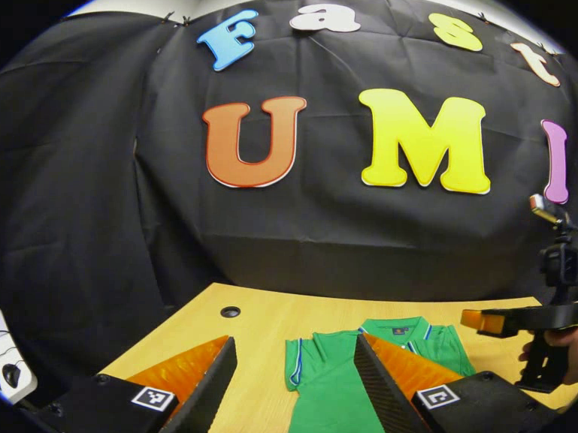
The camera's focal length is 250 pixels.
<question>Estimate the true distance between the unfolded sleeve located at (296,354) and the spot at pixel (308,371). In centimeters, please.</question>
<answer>5.5</answer>
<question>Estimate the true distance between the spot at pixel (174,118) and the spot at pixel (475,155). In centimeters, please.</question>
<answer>86.9</answer>
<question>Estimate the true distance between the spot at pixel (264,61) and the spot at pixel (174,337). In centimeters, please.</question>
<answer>87.4</answer>
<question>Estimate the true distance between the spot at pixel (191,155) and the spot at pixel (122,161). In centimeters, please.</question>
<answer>23.8</answer>
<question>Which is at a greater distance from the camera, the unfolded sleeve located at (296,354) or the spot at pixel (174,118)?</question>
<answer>spot at pixel (174,118)</answer>
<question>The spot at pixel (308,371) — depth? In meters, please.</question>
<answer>0.340</answer>
